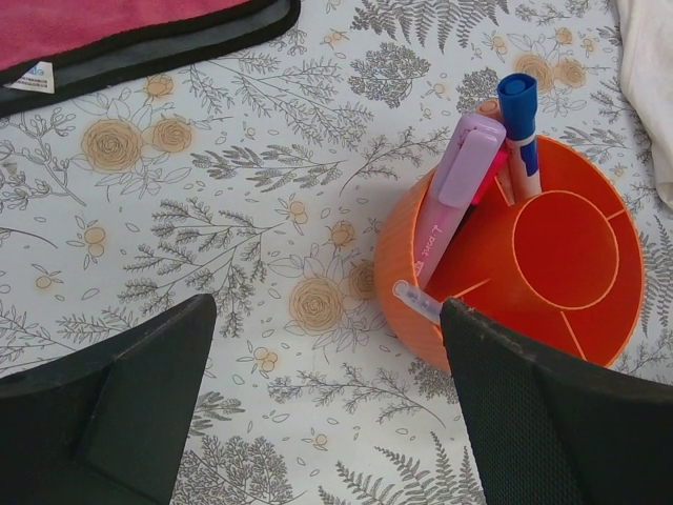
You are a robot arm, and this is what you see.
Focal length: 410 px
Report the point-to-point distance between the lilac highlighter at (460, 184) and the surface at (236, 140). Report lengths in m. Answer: 0.173 m
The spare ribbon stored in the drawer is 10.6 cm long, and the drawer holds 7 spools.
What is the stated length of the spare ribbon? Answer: 10.6 cm
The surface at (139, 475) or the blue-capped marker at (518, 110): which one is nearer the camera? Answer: the surface at (139, 475)
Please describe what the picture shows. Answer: The picture shows an orange divided container holding several pens on a white surface with a floral and leaf pattern, with pieces of fabric at the upper corners and two dark gripper fingers in the foreground.
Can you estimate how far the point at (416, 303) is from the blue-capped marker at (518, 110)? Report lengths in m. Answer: 0.103 m
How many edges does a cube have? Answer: A cube has twelve edges.
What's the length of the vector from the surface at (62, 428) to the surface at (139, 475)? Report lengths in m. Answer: 0.035 m
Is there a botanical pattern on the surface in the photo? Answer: Yes, the surface is decorated with a botanical pattern.
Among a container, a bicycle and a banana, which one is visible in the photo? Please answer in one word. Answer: Container
